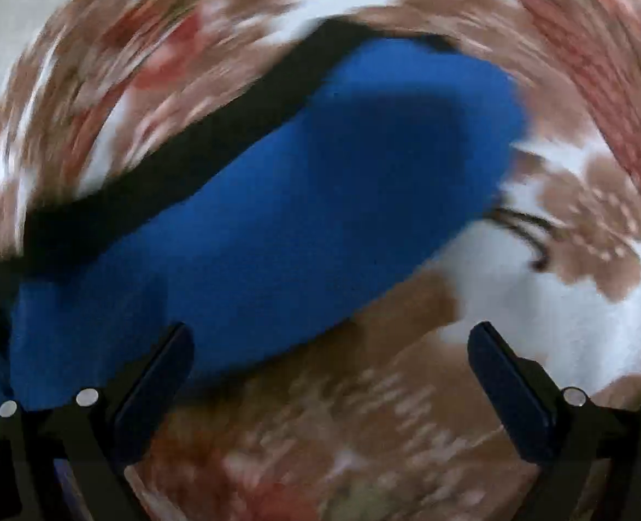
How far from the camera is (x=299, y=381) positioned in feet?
0.47

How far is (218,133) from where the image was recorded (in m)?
0.20

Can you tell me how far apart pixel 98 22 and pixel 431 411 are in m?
0.62

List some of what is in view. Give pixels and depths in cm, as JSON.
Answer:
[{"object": "floral blanket", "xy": [334, 508], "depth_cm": 11.9}]

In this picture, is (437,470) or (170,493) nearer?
(437,470)

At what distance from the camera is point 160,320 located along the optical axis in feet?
0.57

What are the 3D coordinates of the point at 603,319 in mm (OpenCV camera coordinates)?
(120, 28, 105)

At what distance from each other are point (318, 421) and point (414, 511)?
0.06m

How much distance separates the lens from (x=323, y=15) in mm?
209

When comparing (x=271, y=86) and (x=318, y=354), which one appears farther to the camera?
(x=271, y=86)

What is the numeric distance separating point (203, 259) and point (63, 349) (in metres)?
0.15

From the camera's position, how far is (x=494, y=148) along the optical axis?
14.1 centimetres

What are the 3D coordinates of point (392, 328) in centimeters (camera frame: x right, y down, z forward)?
(3.0, 2.9, 13.7)

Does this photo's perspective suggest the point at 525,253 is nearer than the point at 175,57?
Yes

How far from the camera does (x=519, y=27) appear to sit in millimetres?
154

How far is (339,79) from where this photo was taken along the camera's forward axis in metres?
0.18

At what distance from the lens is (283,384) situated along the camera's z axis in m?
0.14

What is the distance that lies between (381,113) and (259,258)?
0.10 m
